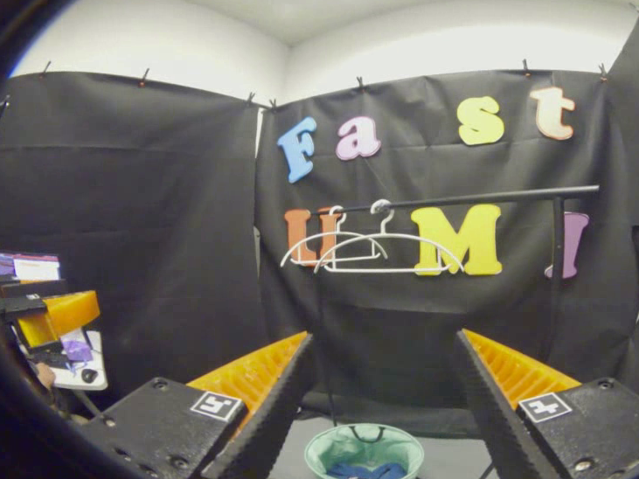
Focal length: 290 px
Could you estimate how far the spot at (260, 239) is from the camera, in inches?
47.8
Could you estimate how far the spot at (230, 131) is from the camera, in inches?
47.2
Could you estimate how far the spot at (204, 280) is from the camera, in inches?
48.3
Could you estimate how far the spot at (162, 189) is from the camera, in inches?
42.8
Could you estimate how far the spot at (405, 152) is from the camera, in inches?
37.7
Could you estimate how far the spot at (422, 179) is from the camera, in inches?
36.5
